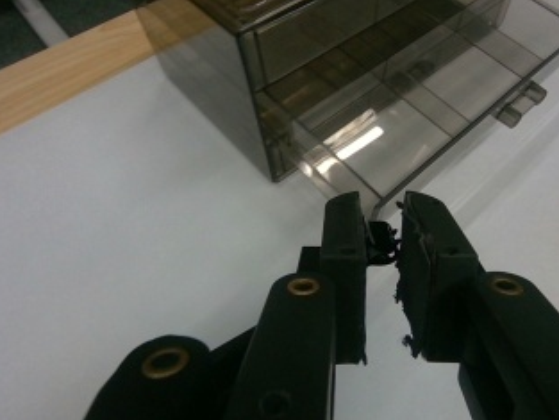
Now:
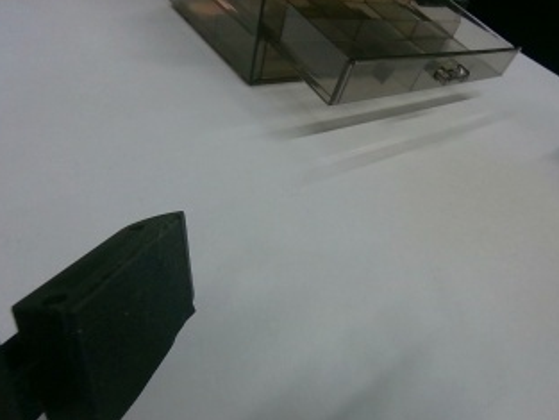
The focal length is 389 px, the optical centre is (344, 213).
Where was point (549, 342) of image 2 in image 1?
out of view
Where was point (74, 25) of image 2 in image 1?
[84, 167]
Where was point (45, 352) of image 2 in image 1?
on the gripper
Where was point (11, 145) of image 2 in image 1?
[72, 381]
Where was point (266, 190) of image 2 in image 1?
hidden
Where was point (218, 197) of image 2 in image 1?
hidden
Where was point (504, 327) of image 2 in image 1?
out of view
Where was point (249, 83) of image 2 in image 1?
[272, 179]
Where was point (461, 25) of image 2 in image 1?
out of view
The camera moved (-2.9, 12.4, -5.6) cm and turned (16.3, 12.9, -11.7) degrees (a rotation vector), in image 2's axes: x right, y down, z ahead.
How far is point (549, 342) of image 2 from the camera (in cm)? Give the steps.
Same point in image 1: out of view, so can't triangulate
Depth by eye ≈ 20.0 cm
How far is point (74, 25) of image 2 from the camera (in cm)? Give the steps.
Same point in image 1: (84, 167)
Lens distortion: small
With the camera's turn undone = (84, 167) rotated by (-16.3, -12.9, 11.7) degrees = (-55, 208)
Disparity in y = 208 − 25 = 183 px
Pixels from centre = 208 − 213 = -5 px
Depth = (focal length × move down − pixels from centre × move ahead) ÷ disparity = (389 × 12.4 − (-5) × (-5.6)) ÷ 183 = (4823.6 − 28) ÷ 183 = 4795.6 ÷ 183 = 26.2 cm
